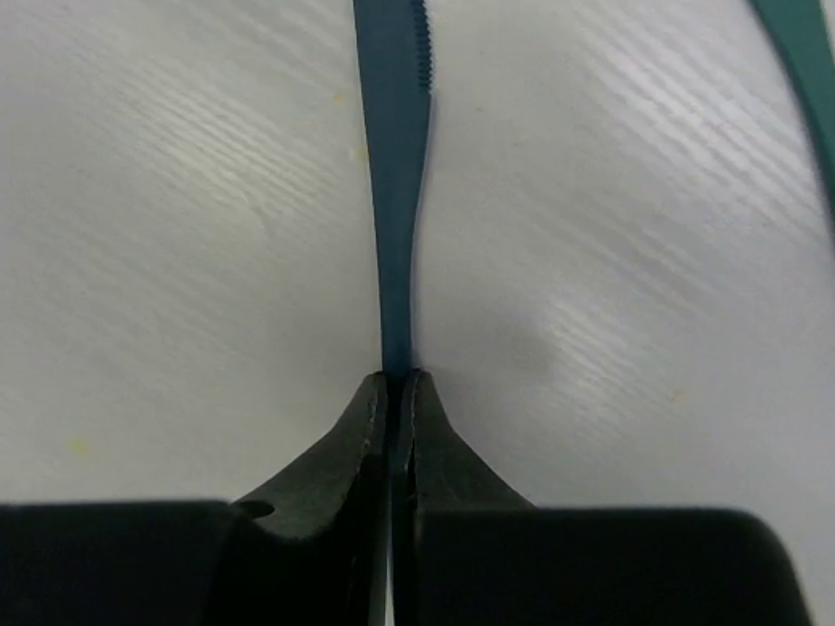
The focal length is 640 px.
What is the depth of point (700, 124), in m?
0.124
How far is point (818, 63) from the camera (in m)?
0.117
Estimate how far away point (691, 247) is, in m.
0.134
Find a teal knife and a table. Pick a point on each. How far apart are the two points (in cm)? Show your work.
Teal knife: at (391, 108), depth ≈ 12.6 cm
Table: at (118, 204), depth ≈ 14.0 cm
Gap across the image ≈ 6.4 cm
Depth gap = 14.0 - 12.6 = 1.4 cm
Distance = sqrt(gap across the image^2 + depth gap^2) = sqrt(6.4^2 + 1.4^2) = 6.6 cm
